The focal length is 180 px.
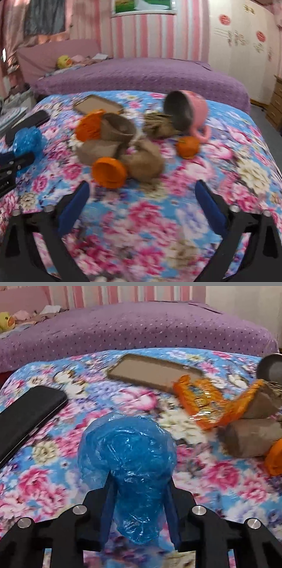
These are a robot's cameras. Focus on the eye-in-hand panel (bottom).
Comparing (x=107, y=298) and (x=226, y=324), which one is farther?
(x=107, y=298)

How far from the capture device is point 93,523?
0.223 feet

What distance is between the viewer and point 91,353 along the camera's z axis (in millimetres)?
363

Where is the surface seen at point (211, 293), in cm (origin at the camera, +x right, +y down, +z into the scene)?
(84.5, -158.4, 166.2)

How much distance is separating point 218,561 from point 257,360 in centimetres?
41.5

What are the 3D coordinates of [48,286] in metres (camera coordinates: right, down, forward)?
(-1.405, -2.161, 1.944)

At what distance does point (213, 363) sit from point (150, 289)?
2.614 meters

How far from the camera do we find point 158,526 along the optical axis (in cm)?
10.5

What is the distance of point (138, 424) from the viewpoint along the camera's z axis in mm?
118

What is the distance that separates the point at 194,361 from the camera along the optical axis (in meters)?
0.310

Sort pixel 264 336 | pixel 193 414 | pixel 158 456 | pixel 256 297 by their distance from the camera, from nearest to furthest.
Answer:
pixel 158 456 < pixel 193 414 < pixel 264 336 < pixel 256 297

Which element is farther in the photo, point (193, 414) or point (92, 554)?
point (193, 414)

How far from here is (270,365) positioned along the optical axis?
0.753 ft

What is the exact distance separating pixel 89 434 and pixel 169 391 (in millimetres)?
161

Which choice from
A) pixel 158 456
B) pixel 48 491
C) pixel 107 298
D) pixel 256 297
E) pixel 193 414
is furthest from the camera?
pixel 107 298

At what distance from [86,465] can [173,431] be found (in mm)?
113

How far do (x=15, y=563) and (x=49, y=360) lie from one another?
1.012m

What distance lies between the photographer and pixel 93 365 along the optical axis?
32.0cm

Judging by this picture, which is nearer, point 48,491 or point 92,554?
point 92,554

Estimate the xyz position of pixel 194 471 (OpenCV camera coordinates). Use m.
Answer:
(0.049, 0.041, 0.163)

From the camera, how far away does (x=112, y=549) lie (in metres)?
0.112

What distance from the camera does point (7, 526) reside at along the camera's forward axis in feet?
0.379

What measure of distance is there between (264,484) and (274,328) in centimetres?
284.0
